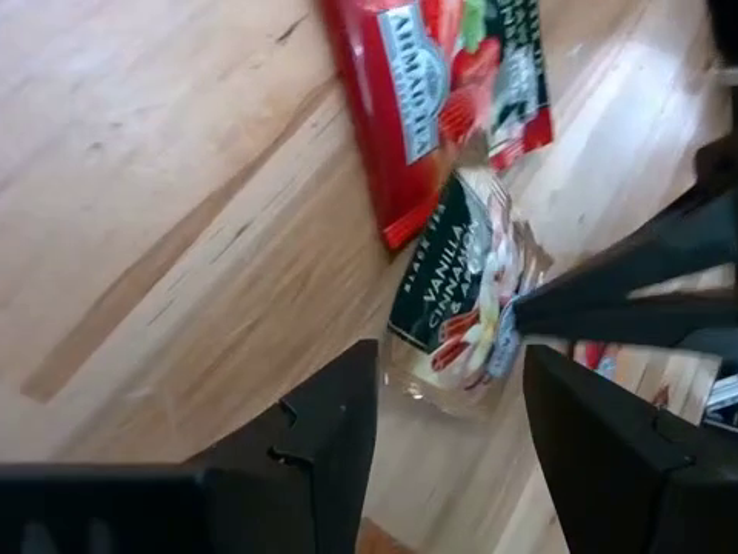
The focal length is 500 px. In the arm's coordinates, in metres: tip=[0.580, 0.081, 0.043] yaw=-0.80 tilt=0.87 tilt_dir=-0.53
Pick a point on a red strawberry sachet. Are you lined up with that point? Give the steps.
Red strawberry sachet: pixel (438, 59)
Where the gripper would land, going straight down: (376, 347)
Gap right in the picture ~ 0.009 m
Gap up in the picture ~ 0.069 m
Picture right, in the arm's axes = (cos(yaw), sin(yaw)) = (cos(-0.80), sin(-0.80)) = (0.697, -0.717)
Picture up, in the arm's axes = (-sin(yaw), cos(yaw)) = (0.717, 0.697)
Move = gap right * picture right + gap up * picture up = 0.009 * (0.697, -0.717) + 0.069 * (0.717, 0.697) = (0.056, 0.042) m
New position = tip + move = (0.580, 0.081) + (0.056, 0.042) = (0.636, 0.123) m
Length of the move = sqrt(0.056**2 + 0.042**2) = 0.070 m
Lined up (within 0.02 m)? 0.070 >= 0.02, so no
